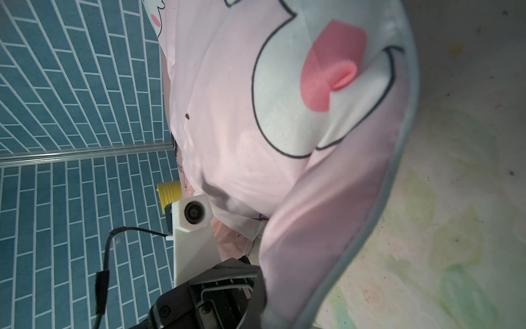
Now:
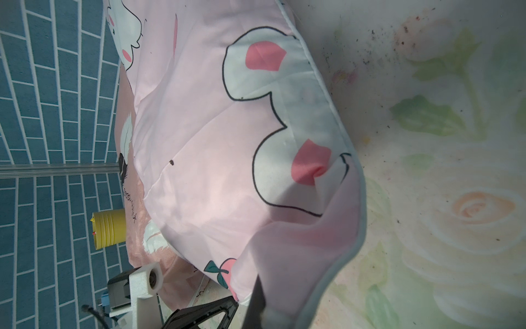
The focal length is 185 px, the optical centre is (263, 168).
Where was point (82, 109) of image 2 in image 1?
[138, 92]
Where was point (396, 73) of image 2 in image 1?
out of view
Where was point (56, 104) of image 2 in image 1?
[118, 89]
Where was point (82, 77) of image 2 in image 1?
[132, 60]
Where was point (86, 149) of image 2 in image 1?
[148, 130]
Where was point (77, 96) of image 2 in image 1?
[132, 79]
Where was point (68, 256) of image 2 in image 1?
[145, 219]
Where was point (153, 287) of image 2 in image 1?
moved
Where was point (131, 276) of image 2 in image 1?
moved
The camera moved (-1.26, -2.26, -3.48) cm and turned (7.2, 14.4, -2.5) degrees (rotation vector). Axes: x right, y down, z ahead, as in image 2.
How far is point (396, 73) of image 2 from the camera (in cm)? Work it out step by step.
Match in image 1: out of view, so can't triangulate
Depth ≈ 17.1 cm
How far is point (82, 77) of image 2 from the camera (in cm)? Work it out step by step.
Match in image 1: (132, 60)
Lens distortion: small, but non-square pixels can throw off triangulation
Depth ≈ 52.9 cm
